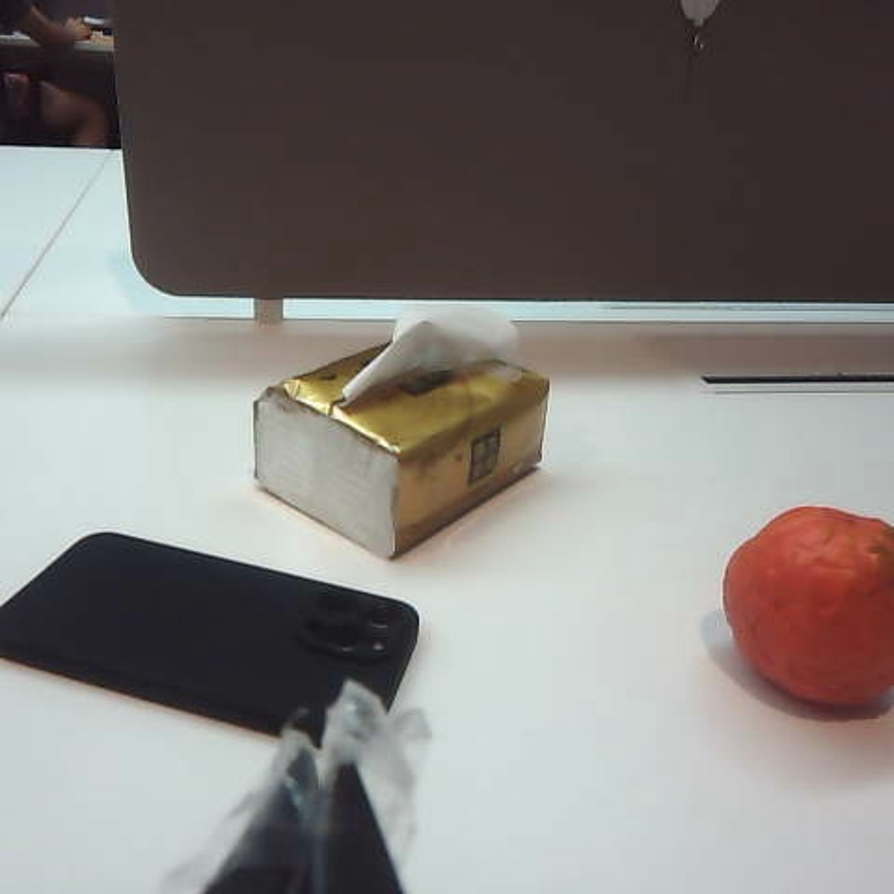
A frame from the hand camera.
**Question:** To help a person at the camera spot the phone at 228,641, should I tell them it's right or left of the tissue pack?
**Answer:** Left.

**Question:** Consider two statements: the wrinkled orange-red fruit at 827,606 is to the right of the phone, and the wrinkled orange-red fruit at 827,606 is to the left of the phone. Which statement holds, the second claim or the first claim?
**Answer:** The first claim.

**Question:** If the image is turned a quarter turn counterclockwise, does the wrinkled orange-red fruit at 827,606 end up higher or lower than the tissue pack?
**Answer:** Higher.

